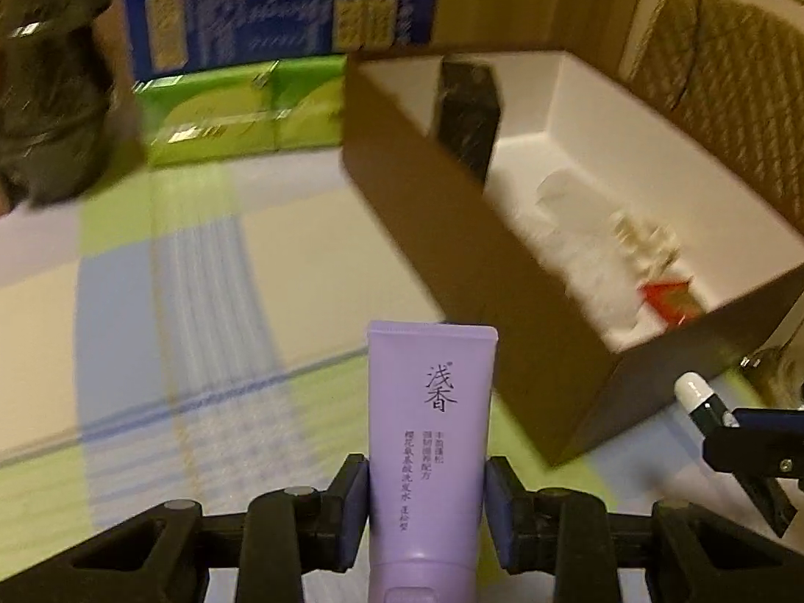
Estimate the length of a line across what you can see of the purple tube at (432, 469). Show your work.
Physical size ≈ 2.8 cm
Edges: (370, 469), (483, 469)
Size in the image = 483 - 370 = 113 px
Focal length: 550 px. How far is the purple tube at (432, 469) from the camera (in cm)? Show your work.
Depth = focal length × physical size / size in the image = 550 × 2.8 / 113 = 13.6 cm
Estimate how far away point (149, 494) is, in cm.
27.1
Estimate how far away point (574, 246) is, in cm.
42.2
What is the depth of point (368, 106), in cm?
38.4
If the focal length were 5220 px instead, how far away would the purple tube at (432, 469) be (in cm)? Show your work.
Depth = focal length × physical size / size in the image = 5220 × 2.8 / 113 = 129.3 cm
